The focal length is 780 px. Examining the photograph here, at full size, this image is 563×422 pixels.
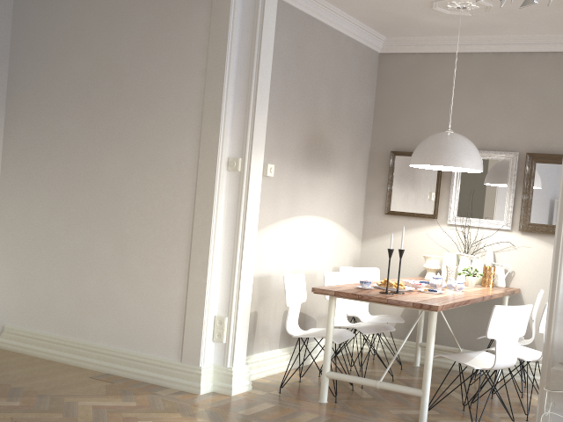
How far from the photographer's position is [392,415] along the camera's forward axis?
4818mm

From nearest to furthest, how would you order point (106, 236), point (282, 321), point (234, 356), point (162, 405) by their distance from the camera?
1. point (162, 405)
2. point (234, 356)
3. point (106, 236)
4. point (282, 321)

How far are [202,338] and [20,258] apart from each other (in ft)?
5.66

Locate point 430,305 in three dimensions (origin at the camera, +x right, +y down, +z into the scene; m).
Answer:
(0.88, 0.56, 4.53)

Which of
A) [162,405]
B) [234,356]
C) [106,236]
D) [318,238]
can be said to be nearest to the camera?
[162,405]

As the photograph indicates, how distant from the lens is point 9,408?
4.37 m

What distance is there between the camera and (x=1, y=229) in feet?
19.7

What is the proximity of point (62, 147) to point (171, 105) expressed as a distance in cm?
100

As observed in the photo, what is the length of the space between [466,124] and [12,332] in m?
3.94

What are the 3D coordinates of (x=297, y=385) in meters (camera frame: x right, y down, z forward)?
(0.11, 1.22, 5.44)

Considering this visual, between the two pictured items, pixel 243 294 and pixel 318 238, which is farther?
pixel 318 238

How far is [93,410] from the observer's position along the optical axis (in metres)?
4.46

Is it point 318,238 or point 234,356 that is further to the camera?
point 318,238

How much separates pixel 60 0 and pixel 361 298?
122 inches

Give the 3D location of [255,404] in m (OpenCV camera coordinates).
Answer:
(-0.16, 1.21, 4.83)

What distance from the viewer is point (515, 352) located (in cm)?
466

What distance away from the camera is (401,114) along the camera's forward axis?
268 inches

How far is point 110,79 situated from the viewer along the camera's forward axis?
551 centimetres

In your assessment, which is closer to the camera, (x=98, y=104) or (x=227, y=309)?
(x=227, y=309)

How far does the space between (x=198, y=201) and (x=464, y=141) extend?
74.6 inches

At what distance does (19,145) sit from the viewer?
234 inches

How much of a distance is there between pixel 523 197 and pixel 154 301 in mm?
3039

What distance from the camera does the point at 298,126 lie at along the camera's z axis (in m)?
5.84
